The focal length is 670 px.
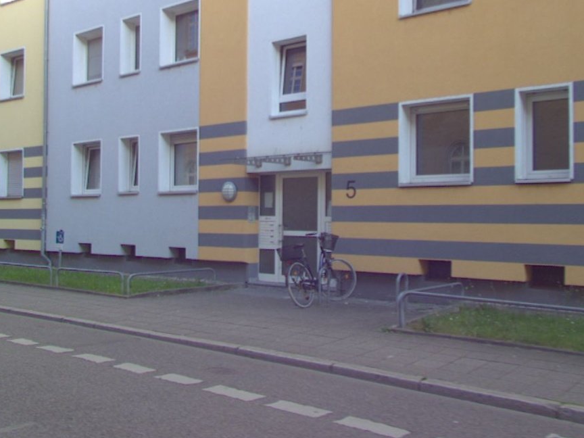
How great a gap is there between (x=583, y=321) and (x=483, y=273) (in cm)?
221

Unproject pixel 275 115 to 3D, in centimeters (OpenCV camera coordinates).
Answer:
(-34, -194, 1294)

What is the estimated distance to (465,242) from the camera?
10.6 meters

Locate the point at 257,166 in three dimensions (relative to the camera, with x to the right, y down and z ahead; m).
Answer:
(-0.70, -1.01, 13.20)

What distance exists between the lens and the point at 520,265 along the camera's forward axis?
10112 mm

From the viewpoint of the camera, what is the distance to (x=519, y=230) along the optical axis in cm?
1012

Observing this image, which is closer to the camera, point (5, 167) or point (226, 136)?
point (226, 136)

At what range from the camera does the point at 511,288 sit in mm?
10358

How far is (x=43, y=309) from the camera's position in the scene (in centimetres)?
1063

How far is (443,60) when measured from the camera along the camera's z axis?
10.8m

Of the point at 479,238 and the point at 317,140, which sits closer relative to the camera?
the point at 479,238

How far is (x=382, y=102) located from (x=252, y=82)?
3020mm

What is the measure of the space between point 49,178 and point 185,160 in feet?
15.1

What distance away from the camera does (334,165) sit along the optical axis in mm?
12022

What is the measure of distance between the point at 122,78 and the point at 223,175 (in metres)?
4.11

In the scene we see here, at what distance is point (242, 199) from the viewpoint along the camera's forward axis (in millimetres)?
13384

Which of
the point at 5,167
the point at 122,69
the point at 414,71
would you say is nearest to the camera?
the point at 414,71

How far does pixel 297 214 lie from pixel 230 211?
4.56 ft

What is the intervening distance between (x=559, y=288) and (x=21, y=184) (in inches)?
567

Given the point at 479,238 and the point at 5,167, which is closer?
the point at 479,238

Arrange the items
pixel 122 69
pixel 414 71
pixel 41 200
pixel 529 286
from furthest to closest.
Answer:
pixel 41 200, pixel 122 69, pixel 414 71, pixel 529 286

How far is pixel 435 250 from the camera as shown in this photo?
35.8 feet

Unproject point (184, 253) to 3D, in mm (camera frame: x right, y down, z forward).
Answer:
(-2413, 736, 14955)
